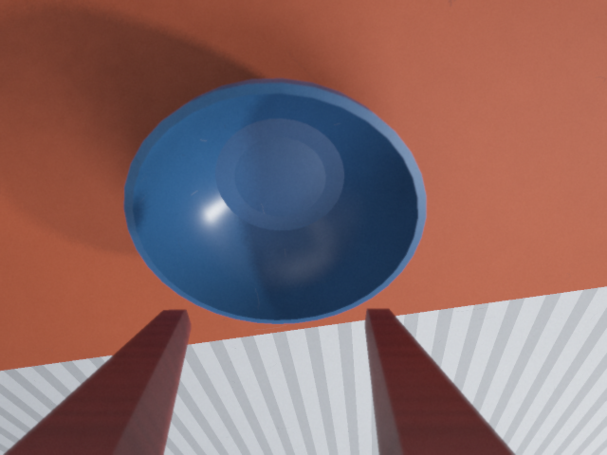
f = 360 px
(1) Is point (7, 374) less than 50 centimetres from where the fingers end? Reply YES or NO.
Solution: YES
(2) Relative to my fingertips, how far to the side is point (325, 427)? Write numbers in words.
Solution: three centimetres right
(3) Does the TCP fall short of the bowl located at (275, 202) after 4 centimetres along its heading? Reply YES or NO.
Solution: YES
